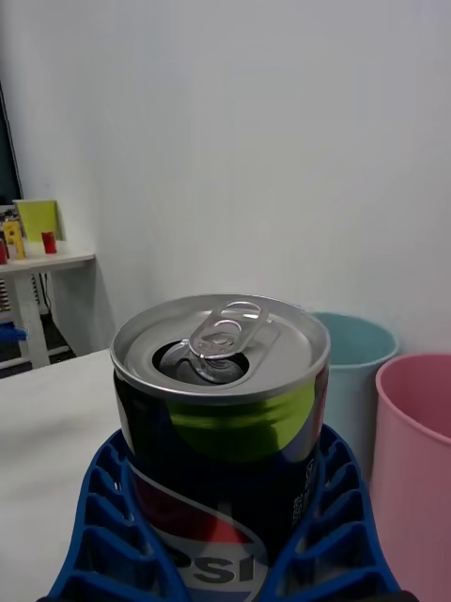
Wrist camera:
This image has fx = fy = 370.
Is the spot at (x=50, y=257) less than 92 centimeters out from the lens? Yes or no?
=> no
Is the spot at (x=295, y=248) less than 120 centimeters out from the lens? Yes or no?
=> yes
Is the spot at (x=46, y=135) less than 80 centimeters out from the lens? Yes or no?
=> no
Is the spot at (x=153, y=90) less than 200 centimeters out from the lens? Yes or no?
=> yes
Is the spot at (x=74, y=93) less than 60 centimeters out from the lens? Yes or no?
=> no
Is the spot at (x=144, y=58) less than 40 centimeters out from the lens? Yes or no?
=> no
